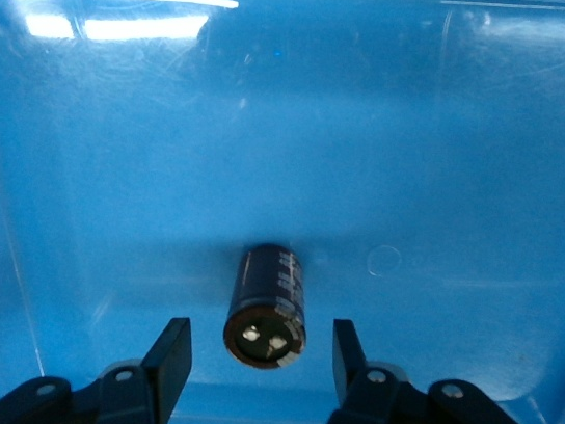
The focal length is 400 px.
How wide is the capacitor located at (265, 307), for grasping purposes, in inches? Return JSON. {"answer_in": 1.1}
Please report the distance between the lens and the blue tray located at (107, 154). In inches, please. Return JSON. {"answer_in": 6.5}
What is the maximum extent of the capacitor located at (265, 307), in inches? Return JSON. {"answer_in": 2.1}
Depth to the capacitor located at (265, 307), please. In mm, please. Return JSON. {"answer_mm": 142}
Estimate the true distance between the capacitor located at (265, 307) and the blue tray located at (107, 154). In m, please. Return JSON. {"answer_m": 0.091}
